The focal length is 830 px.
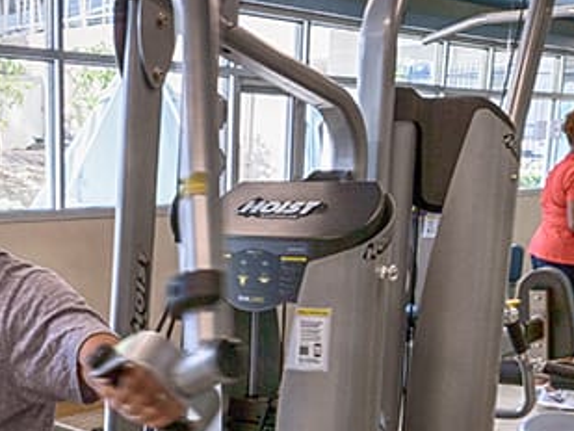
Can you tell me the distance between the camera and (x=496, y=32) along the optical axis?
629cm

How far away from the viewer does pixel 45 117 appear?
15.3ft

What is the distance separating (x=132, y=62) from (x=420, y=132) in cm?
66

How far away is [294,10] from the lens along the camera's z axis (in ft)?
18.7

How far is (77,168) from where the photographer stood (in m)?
4.85

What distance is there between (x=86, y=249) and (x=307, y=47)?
7.58ft

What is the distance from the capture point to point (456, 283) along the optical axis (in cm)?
180

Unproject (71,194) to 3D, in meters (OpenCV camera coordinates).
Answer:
(-1.26, -0.12, 4.80)

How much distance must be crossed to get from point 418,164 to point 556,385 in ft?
2.91

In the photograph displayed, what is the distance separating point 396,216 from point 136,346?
103cm

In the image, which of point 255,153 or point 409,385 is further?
point 255,153

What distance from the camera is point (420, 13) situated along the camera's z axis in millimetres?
6114

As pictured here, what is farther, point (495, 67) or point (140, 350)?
point (495, 67)

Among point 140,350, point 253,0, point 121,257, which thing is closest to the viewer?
point 140,350

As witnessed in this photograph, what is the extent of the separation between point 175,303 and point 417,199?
110cm

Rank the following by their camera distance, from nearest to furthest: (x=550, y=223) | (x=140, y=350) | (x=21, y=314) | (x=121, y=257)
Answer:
(x=140, y=350) < (x=21, y=314) < (x=121, y=257) < (x=550, y=223)

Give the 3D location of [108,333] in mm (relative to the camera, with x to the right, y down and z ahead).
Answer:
(-261, 172, 1196)

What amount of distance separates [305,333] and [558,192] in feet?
9.28

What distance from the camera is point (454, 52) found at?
21.6ft

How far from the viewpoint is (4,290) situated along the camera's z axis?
1289 millimetres

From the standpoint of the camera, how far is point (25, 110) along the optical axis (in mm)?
4561

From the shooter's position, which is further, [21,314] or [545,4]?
[545,4]

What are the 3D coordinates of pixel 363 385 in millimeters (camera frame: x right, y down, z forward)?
(147, 331, 1619)
